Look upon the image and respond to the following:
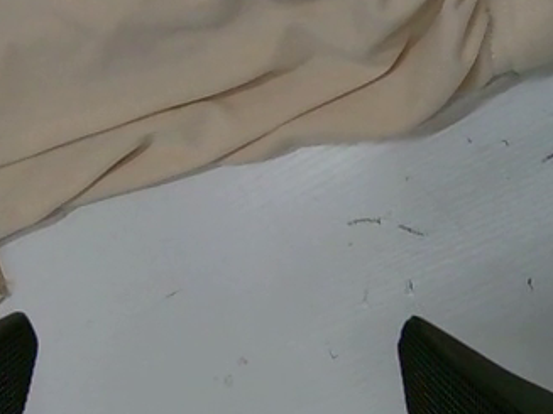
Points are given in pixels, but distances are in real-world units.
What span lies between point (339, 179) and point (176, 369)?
143 millimetres

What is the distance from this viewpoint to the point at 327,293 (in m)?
0.323

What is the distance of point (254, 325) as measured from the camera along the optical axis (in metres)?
0.341

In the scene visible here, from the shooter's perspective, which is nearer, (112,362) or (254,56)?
(254,56)

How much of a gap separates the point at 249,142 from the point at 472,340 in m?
0.137

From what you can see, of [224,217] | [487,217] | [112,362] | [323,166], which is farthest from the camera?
[112,362]

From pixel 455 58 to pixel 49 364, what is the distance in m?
0.294

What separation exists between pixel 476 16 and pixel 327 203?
0.351 feet

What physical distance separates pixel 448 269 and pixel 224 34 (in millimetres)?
146

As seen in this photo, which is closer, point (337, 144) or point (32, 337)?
point (32, 337)

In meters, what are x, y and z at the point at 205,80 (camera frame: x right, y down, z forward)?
(-0.033, -0.059, 0.312)

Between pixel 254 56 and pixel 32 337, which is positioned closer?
pixel 32 337

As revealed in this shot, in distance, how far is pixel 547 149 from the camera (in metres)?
0.278

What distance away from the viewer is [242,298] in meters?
0.340

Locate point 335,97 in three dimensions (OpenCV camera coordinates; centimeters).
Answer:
(2.5, -4.7, 29.2)

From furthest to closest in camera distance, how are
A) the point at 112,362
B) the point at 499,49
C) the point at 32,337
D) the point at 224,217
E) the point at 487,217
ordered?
the point at 112,362
the point at 224,217
the point at 487,217
the point at 499,49
the point at 32,337

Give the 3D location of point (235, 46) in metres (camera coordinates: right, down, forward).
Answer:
(-0.019, -0.072, 0.302)

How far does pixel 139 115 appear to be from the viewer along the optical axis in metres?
0.328

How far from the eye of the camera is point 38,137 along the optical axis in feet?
1.148

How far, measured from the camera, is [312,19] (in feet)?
0.917

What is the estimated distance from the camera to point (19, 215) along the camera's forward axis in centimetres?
36.6

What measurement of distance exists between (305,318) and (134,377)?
0.115m

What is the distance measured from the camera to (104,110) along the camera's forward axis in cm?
33.4
